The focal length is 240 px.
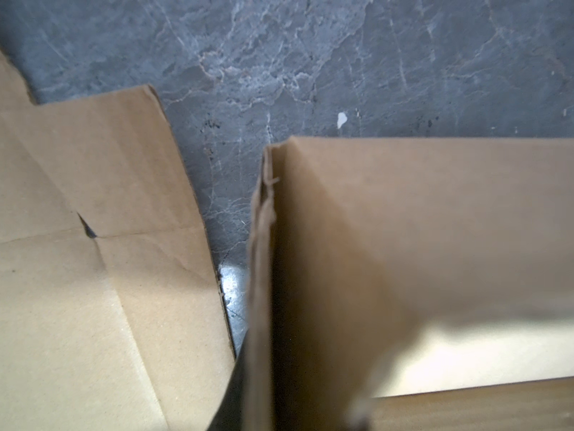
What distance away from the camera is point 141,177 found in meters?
0.08

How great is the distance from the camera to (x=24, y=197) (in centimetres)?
8.2

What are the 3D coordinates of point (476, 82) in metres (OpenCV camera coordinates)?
(0.087, -0.058, 0.117)

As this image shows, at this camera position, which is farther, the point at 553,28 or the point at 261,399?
the point at 553,28

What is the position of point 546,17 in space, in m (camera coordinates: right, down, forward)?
(0.117, -0.084, 0.116)

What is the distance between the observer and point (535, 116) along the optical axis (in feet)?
0.43

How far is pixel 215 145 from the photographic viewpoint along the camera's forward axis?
9.5cm

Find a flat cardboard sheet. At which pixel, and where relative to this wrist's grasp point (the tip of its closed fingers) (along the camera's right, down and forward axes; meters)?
(35, 298), offset (-0.097, -0.014, -0.002)

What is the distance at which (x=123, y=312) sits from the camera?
106 mm

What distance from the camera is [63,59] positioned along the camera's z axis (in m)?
0.07

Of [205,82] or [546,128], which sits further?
[546,128]

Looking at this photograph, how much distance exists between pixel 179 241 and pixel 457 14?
147 mm

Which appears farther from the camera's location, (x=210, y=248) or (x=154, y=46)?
(x=210, y=248)

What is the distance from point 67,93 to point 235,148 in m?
0.06

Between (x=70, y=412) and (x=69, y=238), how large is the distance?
0.09 metres

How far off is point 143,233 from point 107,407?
0.309 ft

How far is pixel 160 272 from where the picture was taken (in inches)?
4.02

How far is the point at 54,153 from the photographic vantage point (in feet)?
0.23
